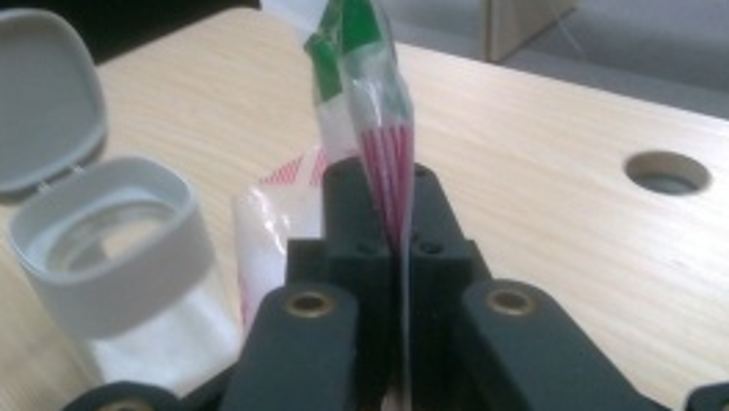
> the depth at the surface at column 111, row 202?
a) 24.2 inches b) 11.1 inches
b) 11.1 inches
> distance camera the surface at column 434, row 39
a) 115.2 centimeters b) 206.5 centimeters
b) 206.5 centimeters
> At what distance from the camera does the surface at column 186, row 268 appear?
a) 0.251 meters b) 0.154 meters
a) 0.251 meters
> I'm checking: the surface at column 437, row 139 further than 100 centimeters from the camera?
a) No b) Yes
a) No
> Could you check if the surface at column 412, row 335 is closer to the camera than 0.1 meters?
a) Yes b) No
a) Yes
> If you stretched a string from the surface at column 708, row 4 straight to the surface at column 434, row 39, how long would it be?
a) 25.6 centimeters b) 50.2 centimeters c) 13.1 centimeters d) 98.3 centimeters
d) 98.3 centimeters
